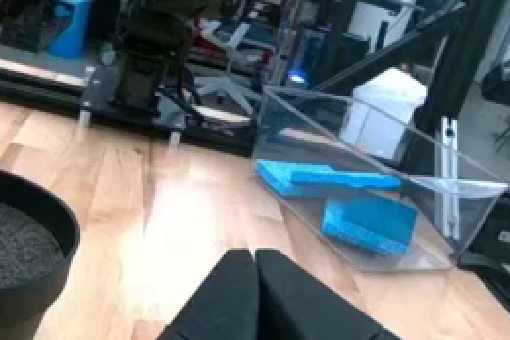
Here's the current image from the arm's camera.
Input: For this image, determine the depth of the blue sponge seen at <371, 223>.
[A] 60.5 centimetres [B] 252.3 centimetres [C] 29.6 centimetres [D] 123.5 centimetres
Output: A
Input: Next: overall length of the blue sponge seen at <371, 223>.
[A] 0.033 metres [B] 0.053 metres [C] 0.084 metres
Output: C
